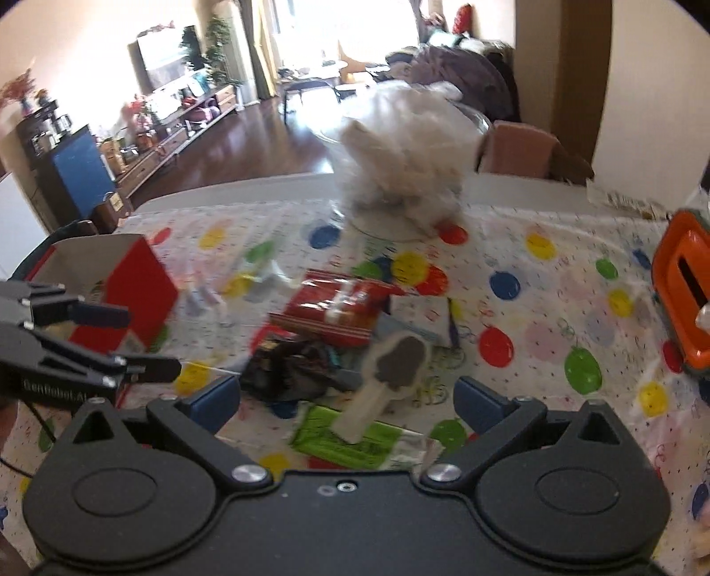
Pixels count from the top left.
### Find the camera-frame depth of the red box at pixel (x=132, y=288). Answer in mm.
331 mm

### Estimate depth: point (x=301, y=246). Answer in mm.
450 mm

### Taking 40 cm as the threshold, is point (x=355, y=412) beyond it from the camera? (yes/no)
no

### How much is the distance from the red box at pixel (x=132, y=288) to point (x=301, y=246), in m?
0.233 m

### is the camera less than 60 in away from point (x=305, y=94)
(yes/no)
no

